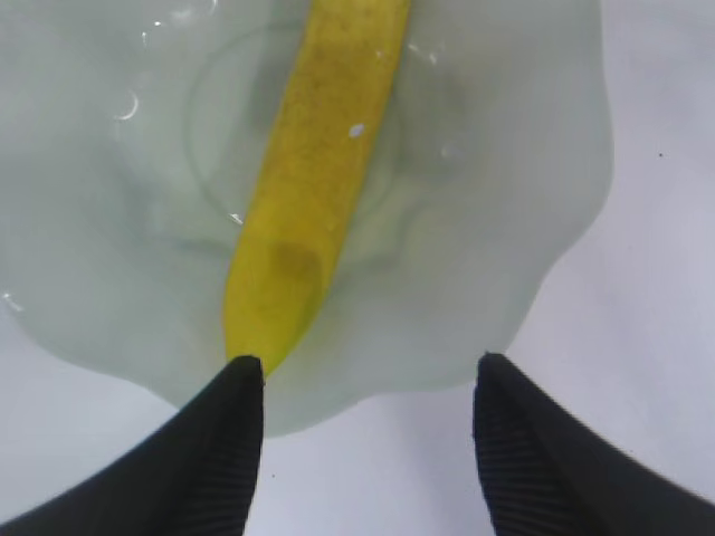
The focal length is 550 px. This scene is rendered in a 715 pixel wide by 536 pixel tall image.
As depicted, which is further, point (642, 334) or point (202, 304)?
point (642, 334)

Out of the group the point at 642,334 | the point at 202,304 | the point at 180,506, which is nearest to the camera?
the point at 180,506

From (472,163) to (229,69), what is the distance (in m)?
0.109

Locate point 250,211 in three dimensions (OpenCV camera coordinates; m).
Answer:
(-0.037, -0.013, 0.189)

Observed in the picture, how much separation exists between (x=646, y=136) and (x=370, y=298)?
14.0 cm

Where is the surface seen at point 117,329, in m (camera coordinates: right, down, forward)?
(-0.088, 0.029, 0.204)

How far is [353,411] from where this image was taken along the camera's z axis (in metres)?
0.229

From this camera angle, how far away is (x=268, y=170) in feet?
0.632

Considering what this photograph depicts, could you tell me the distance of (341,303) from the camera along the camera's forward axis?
226mm

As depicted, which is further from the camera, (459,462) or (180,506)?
(459,462)

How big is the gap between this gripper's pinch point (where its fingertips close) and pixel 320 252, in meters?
0.072

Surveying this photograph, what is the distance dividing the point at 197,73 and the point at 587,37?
167 mm

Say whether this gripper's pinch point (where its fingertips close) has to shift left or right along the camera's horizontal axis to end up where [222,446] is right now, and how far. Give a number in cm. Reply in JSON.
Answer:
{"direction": "left", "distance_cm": 2.4}

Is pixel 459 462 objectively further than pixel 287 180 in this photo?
Yes

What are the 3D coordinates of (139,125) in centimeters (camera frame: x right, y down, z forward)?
(-8.9, -5.0, 22.4)

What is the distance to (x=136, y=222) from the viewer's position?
0.218 meters

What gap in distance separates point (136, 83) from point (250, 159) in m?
0.054

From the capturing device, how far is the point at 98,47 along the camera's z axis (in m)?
0.214

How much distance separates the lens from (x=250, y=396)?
0.347 feet

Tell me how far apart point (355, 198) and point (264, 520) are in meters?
0.135

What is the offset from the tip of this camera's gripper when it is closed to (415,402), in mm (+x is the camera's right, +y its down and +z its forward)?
(22, 32, 110)

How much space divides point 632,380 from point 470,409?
71mm

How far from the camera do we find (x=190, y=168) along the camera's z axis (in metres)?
0.226

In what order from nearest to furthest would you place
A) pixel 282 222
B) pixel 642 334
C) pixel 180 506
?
1. pixel 180 506
2. pixel 282 222
3. pixel 642 334

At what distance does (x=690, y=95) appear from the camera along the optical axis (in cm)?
24.5

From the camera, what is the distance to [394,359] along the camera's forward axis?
23.0 cm

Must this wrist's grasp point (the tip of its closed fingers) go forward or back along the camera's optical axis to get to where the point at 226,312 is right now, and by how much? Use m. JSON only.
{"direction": "forward", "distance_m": 0.057}
